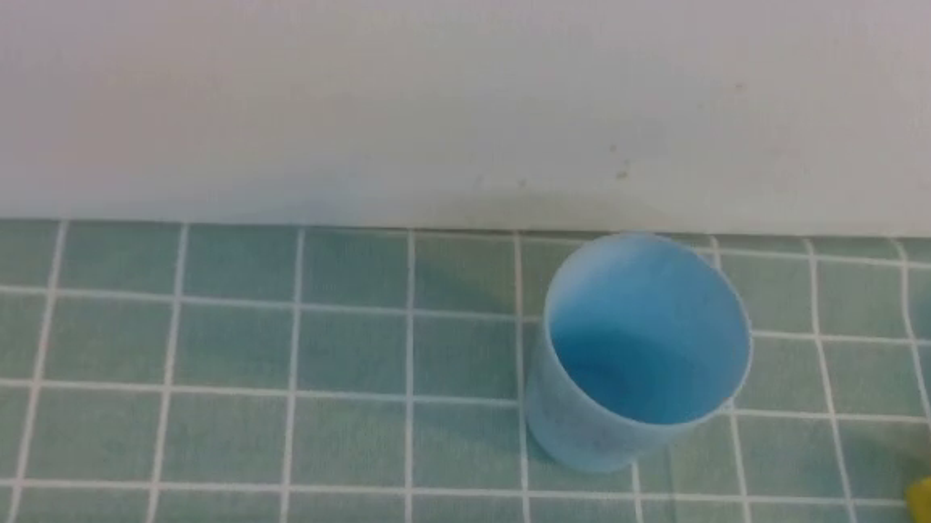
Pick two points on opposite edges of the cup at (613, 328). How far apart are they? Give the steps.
Real size ~ 8.3 cm
Edges: (571, 255), (675, 434)
Size in the image = sqrt((675 - 571)**2 + (434 - 255)**2) = 207 px
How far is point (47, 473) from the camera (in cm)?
40.0
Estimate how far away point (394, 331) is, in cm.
45.9
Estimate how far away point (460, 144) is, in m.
0.411
